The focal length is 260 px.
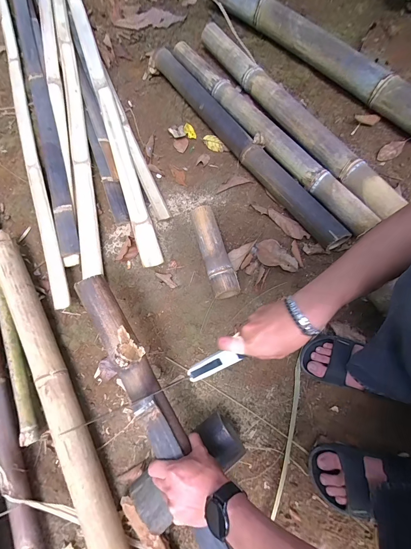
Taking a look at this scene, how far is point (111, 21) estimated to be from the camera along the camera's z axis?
1122 millimetres

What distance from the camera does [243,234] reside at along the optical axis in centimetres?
75.0

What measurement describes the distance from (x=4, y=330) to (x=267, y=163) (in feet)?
2.648

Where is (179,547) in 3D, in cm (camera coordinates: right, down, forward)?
(-5.2, 54.0, 52.4)

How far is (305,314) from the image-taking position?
1.126 feet

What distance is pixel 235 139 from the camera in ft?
2.550

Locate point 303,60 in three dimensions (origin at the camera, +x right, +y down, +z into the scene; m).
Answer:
(0.321, -0.699, 0.866)

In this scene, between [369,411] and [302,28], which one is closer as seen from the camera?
[369,411]

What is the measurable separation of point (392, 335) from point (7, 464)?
0.731 metres

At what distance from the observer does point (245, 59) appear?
861 millimetres

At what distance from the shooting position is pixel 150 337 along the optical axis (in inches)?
26.14

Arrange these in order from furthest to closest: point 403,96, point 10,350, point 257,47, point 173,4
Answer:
point 173,4 > point 257,47 > point 403,96 > point 10,350

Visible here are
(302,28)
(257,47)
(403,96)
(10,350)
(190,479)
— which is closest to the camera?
(190,479)

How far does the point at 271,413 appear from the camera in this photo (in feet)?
1.901

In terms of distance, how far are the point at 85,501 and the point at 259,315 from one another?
488 millimetres

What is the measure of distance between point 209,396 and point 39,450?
410 mm

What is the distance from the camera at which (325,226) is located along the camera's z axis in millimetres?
663

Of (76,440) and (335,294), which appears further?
(76,440)

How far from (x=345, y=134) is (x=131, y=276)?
2.489ft

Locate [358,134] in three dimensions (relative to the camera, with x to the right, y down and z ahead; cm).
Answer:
(45.5, -41.6, 79.0)

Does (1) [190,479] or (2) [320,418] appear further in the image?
(2) [320,418]

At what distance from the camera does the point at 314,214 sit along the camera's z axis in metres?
0.675

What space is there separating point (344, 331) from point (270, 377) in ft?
0.683
